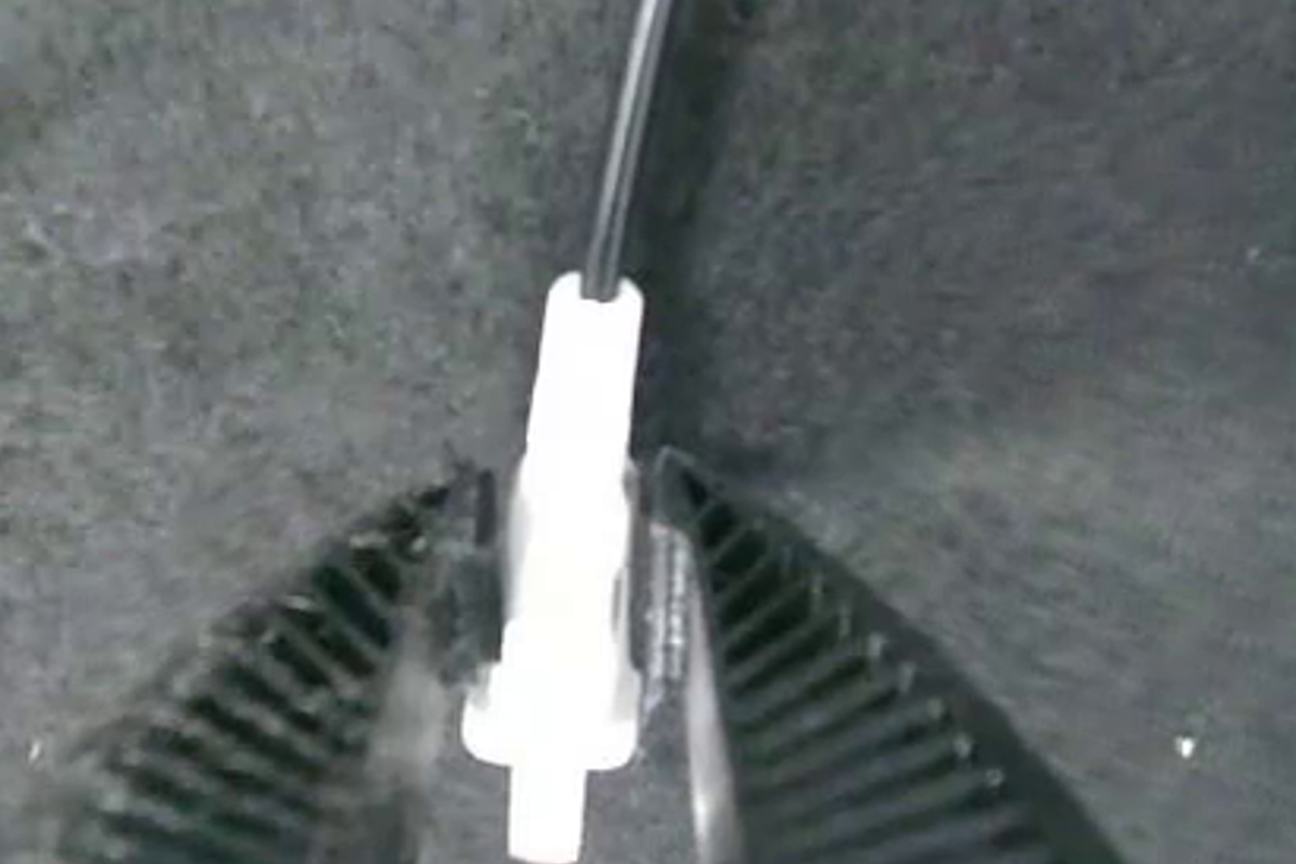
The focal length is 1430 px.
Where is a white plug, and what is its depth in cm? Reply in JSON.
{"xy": [553, 717], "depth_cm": 12.4}
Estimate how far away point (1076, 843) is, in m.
0.087
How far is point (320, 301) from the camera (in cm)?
12.3
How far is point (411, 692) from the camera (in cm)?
10.4
